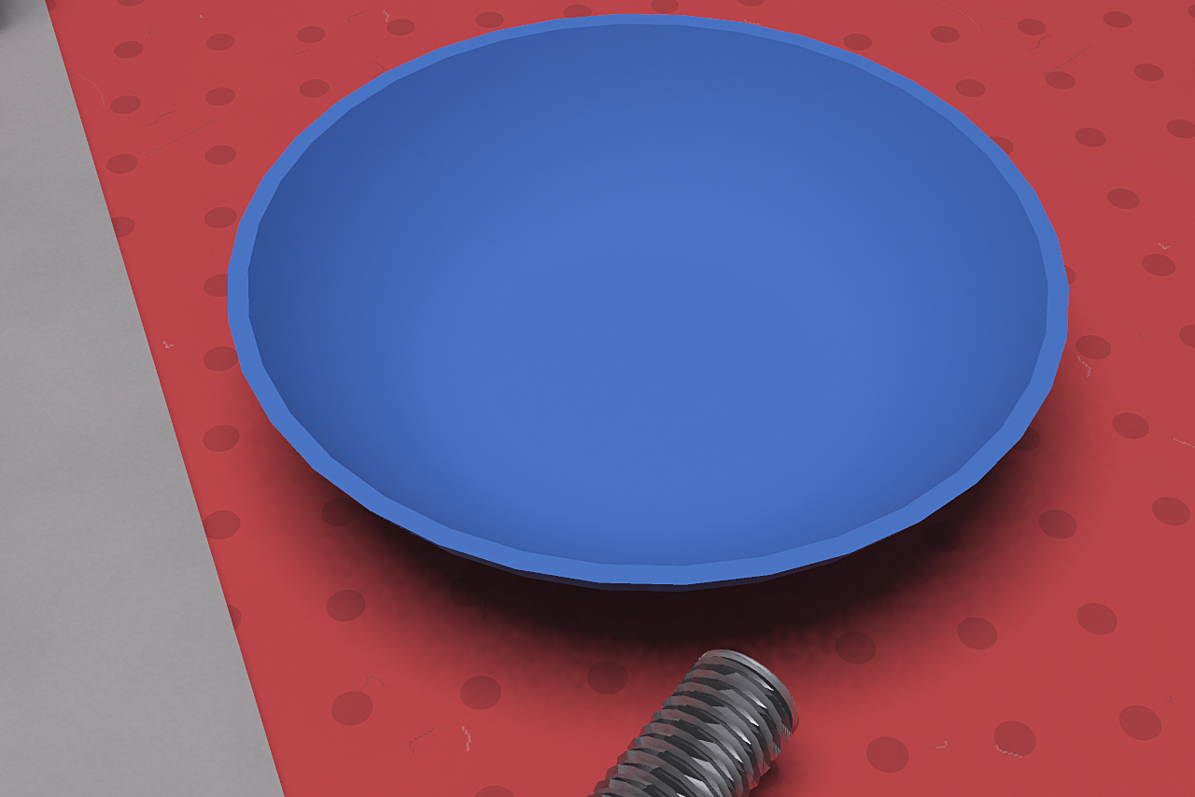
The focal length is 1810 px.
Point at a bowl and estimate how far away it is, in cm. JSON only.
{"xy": [648, 300], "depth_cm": 29.8}
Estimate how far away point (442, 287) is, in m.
0.298
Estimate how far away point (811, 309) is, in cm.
29.7
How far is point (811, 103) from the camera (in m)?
0.307
